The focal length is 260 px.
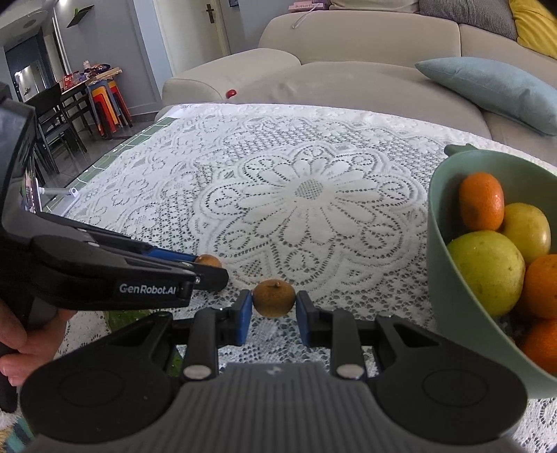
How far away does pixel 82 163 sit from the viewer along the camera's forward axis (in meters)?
1.973

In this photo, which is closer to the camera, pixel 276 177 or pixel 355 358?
pixel 355 358

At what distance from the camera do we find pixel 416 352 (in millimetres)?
59

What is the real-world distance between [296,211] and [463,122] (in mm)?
459

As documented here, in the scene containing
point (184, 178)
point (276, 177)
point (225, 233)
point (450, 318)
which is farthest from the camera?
point (184, 178)

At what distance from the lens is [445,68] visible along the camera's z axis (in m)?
0.463

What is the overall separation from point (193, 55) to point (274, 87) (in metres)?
2.210

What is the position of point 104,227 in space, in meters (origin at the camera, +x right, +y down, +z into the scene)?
(-0.231, -0.010, 0.301)

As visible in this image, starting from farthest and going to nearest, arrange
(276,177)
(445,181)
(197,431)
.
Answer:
(276,177) → (445,181) → (197,431)

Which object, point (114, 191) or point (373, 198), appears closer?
point (373, 198)

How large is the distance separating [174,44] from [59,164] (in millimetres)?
1971

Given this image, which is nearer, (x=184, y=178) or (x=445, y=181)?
(x=445, y=181)

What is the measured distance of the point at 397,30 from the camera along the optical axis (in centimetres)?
76.3

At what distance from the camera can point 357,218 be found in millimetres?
240

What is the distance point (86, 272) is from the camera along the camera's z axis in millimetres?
81

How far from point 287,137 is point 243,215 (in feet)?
0.619

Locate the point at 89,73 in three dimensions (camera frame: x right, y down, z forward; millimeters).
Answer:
(-1888, -1643, 1765)

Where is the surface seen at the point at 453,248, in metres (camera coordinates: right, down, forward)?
(0.118, 0.009, 0.143)

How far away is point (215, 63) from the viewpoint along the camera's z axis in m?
0.838

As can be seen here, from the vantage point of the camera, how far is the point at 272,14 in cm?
110.8

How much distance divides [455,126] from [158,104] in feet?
7.896

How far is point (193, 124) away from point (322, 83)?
35.5cm

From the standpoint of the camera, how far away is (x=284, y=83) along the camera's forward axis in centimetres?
64.8
